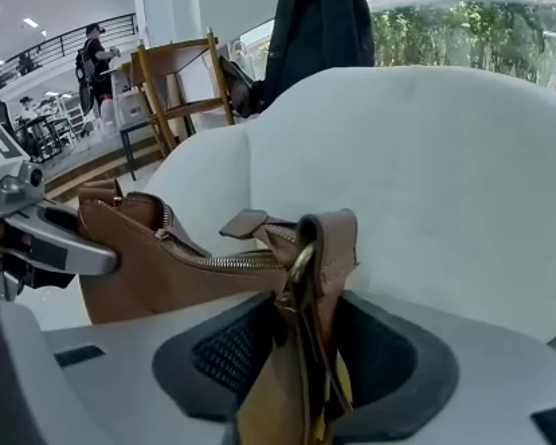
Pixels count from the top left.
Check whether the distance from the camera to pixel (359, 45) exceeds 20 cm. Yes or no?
Yes
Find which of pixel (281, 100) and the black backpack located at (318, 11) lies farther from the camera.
The black backpack located at (318, 11)
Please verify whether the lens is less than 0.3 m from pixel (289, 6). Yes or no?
No
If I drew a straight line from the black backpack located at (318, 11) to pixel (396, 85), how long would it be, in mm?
Approximately 448 mm
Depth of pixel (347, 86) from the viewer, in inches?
Approximately 7.7 in
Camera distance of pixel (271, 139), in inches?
Approximately 10.6 in
